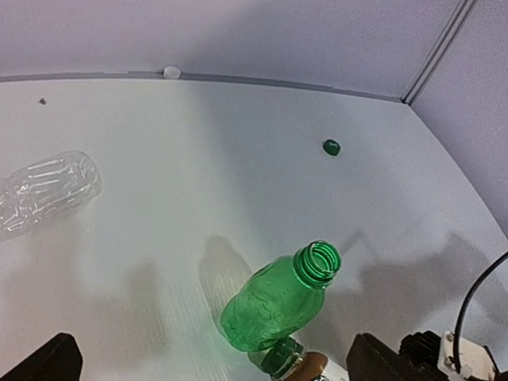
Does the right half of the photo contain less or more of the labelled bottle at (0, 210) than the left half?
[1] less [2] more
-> 1
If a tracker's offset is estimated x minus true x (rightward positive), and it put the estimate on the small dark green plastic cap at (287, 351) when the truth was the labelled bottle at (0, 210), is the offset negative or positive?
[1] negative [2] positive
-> 2
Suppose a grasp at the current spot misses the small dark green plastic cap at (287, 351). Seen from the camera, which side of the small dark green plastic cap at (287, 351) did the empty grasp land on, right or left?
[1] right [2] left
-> 2
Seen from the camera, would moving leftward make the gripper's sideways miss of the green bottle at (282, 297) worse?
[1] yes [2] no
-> 1
